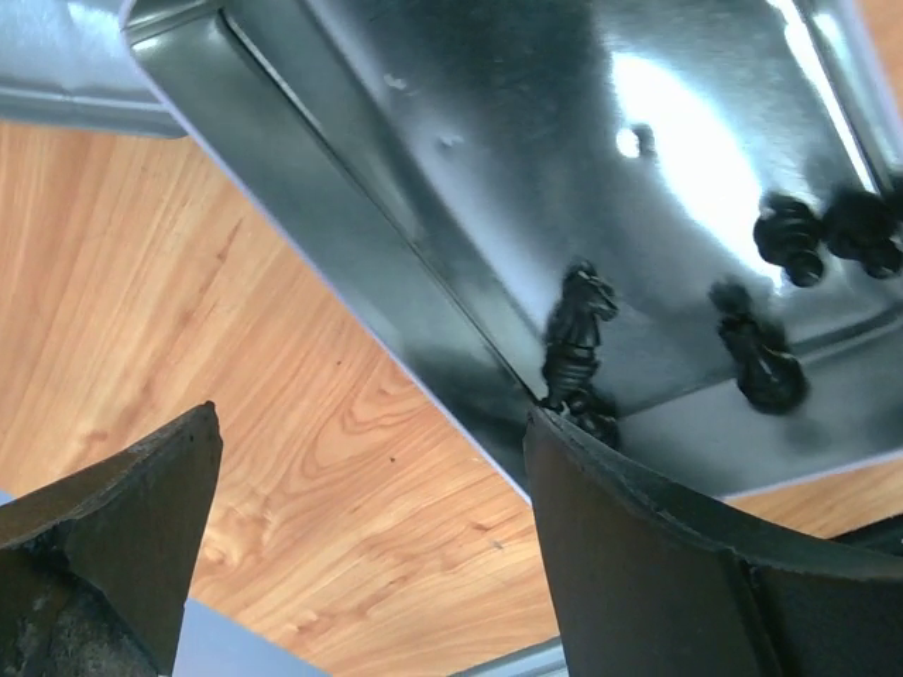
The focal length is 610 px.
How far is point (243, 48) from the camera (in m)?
0.17
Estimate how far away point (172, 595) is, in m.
0.11
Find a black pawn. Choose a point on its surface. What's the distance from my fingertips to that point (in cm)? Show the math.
Where the fingertips would meet: pixel (372, 416), depth ≈ 14.9 cm
Black pawn: pixel (788, 229), depth ≈ 16.2 cm
Forward = object depth - fingertip depth = 16.2 - 14.9 = 1.3 cm
Right of the fingertips ≈ 11.1 cm
Down from the fingertips ≈ -4.8 cm
Distance = √(forward² + right² + down²) = √(1.3² + 11.1² + (-4.8)²) = 12.2 cm
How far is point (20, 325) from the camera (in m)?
0.28
